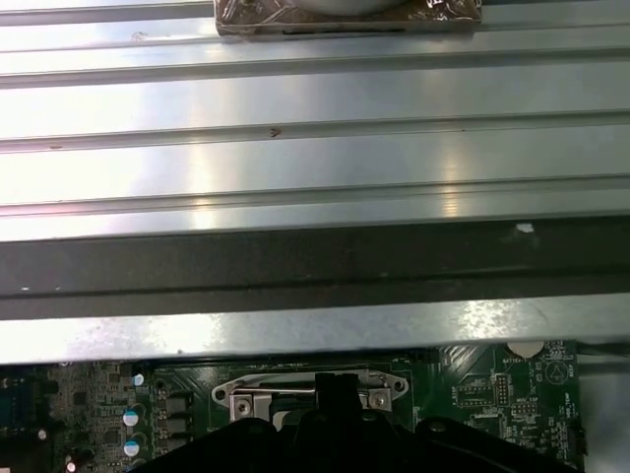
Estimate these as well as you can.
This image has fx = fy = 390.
Along the camera's viewing axis, the point at <457, 172> is 239 millimetres out.
Depth-wise, the point at <538, 97> exceeds the point at <445, 429> by 138 millimetres.
The estimated distance from the point at <445, 429> to the point at <272, 119> is 196 millimetres.
Measured in 3D, the distance from the point at <462, 67> to the point at <457, 172> is 67 millimetres.
